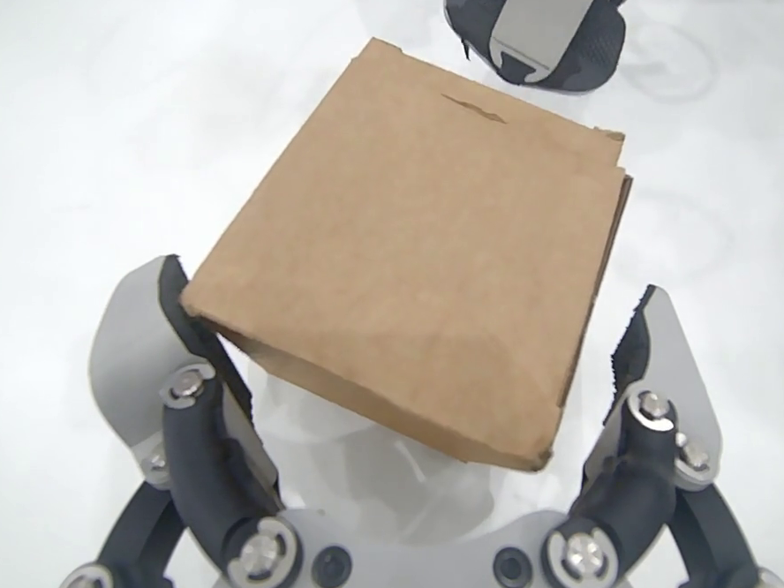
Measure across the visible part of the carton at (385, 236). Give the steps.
Actual size ≈ 8.2 cm
Edges: (257, 187), (589, 316)
Size in pixels = √((589 - 257)² + (316 - 187)²) = 356 px
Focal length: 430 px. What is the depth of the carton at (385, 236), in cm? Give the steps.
Distance = focal length × actual size / size in pixels = 430 × 8.2 / 356 = 9.9 cm
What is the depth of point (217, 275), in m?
0.087
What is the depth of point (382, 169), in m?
0.103
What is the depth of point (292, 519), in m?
0.063
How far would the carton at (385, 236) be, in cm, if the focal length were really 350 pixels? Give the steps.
Distance = focal length × actual size / size in pixels = 350 × 8.2 / 356 = 8.1 cm
